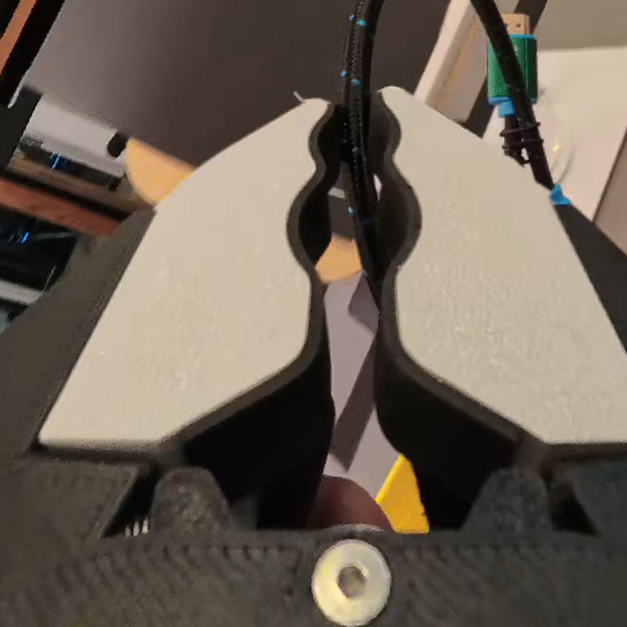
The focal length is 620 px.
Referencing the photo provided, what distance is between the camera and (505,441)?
68mm

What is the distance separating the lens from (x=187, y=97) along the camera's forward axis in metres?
0.501

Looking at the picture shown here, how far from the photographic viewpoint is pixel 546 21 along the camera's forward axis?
1.886 feet

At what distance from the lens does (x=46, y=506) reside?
0.066 m

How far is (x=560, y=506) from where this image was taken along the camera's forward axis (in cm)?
6.5

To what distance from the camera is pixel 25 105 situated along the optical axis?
1.571 meters

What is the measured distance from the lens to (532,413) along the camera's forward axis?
0.069 metres

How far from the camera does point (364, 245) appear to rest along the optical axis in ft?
0.434

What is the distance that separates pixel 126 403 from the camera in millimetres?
73
